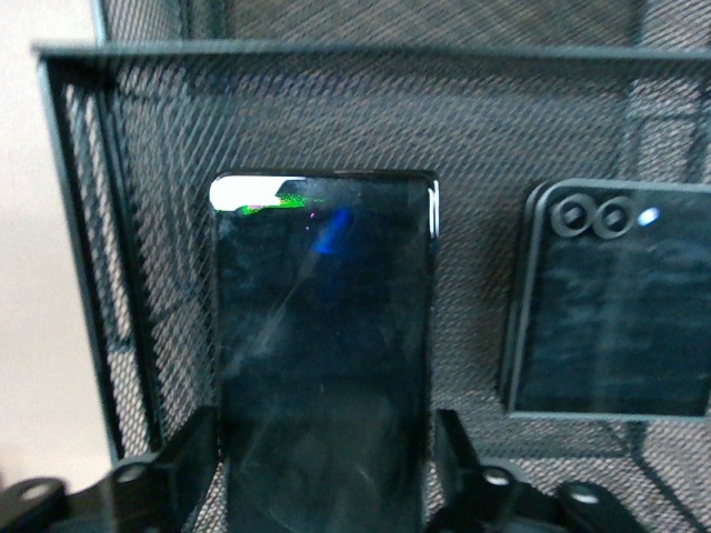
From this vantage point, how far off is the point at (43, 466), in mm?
Its depth is about 310 mm.
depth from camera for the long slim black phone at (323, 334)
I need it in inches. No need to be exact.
Close to 6 in.
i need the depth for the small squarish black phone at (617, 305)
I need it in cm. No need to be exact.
The depth is 14 cm.
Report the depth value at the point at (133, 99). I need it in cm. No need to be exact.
I'd say 13 cm.
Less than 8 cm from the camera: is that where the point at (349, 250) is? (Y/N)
N
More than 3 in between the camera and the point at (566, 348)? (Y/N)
Y
